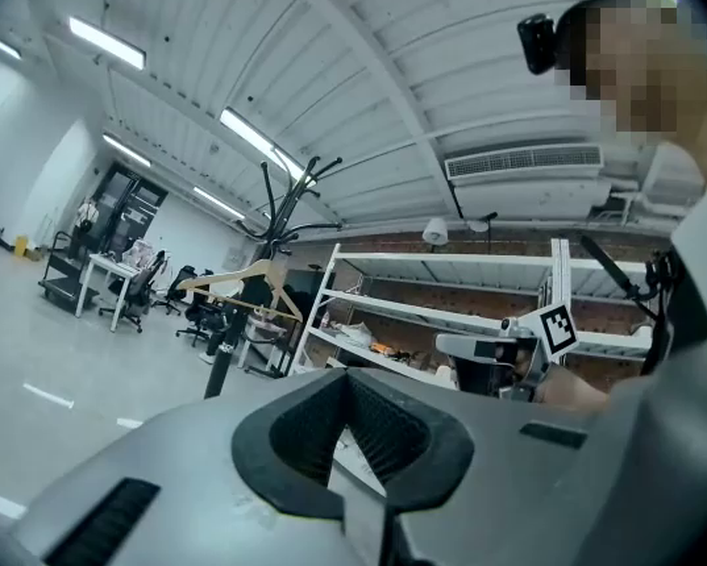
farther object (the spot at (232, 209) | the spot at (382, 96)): The spot at (232, 209)
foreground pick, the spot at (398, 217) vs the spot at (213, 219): The spot at (398, 217)
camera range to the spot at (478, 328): 5.0 ft
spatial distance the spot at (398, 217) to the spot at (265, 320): 8.4 ft
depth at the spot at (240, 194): 11.8 ft
